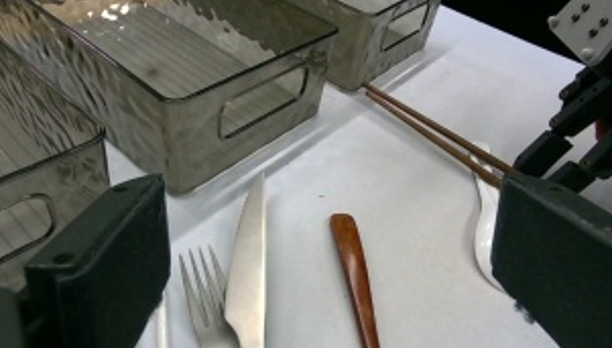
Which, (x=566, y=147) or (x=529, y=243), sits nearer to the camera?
(x=529, y=243)

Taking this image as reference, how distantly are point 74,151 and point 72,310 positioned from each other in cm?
15.2

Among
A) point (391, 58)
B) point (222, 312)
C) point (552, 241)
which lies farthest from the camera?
point (391, 58)

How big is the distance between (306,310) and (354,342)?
0.031 meters

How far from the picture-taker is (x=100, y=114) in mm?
294

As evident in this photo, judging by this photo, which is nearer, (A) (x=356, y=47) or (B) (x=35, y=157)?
(B) (x=35, y=157)

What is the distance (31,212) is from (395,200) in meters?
0.230

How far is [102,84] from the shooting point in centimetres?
27.1

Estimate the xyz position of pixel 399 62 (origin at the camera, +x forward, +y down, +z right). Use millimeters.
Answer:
(450, -114, 95)

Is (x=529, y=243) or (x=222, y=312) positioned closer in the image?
(x=529, y=243)

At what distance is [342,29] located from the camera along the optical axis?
366mm

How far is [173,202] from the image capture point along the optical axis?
28.1 cm

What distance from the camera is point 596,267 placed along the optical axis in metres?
0.072

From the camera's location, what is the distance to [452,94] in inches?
16.84

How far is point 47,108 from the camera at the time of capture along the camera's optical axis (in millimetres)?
243

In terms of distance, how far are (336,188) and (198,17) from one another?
0.751 feet

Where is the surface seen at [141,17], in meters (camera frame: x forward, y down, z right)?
(0.439, -0.159, -0.167)

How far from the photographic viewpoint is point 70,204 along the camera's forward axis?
0.210 meters

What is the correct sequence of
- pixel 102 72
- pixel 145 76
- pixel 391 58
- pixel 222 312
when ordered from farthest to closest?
1. pixel 391 58
2. pixel 145 76
3. pixel 102 72
4. pixel 222 312

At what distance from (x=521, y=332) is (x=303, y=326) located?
0.125m

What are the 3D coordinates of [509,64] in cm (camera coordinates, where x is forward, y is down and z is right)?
(49.2, -12.2, 22.6)

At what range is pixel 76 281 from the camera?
0.062 meters

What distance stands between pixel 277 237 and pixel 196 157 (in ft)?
0.230
